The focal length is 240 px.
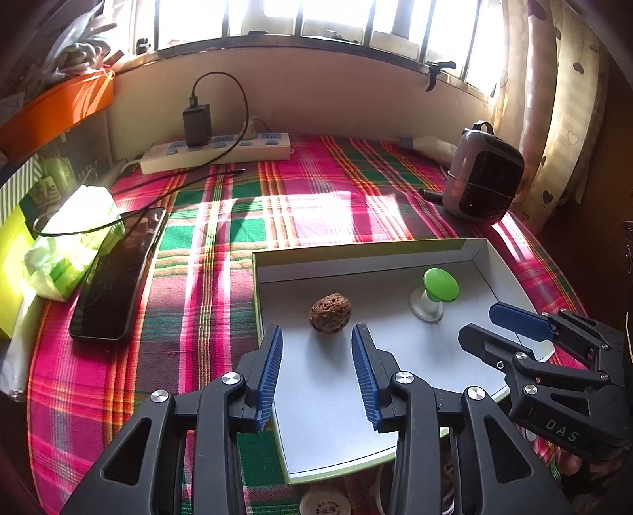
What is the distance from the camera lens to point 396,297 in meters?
0.199

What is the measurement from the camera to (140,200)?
259 mm

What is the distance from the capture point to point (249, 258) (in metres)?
0.211

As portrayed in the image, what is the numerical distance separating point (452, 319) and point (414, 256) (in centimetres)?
6.8

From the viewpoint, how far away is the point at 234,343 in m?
0.158

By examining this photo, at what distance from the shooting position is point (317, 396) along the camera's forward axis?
14.0 centimetres

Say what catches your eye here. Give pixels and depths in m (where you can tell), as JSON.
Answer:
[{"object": "dark phone", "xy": [118, 277], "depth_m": 0.174}, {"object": "shallow white box", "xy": [480, 253], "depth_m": 0.231}, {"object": "walnut", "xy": [330, 312], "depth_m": 0.152}, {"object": "white power strip", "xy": [215, 152], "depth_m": 0.324}, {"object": "curtain", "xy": [554, 118]}, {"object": "green-topped knob", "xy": [439, 285], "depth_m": 0.173}]

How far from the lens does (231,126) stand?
1.318ft

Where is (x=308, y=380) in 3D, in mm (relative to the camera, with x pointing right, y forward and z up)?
(-5, 147, -72)

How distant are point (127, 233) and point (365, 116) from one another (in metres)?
0.493

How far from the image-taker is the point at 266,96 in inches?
14.93

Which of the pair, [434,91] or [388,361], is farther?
[434,91]

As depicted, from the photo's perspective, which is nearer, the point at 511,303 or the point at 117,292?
the point at 117,292

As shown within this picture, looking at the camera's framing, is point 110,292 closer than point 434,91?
Yes

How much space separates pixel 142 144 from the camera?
0.359m

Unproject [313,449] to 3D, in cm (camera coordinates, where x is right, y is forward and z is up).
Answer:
(-0.2, 11.6, -10.7)

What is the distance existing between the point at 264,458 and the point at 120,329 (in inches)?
5.47

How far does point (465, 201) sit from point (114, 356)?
416 mm
